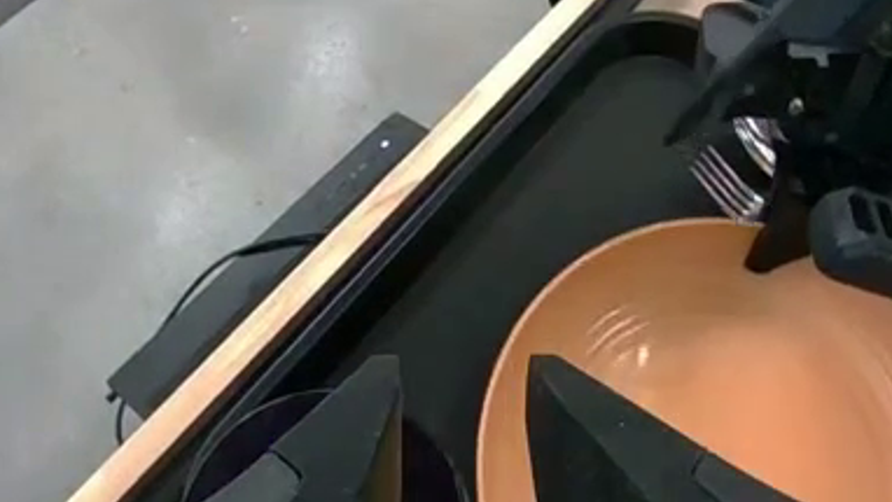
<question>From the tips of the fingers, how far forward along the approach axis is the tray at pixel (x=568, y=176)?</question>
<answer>14.5 inches</answer>
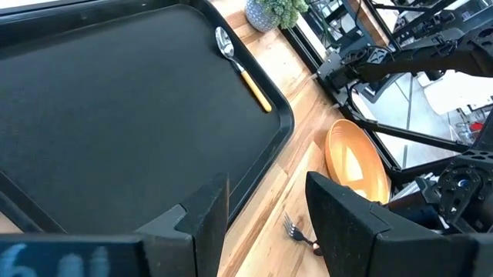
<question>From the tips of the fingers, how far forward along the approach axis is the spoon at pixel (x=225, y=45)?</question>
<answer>17.2 inches</answer>
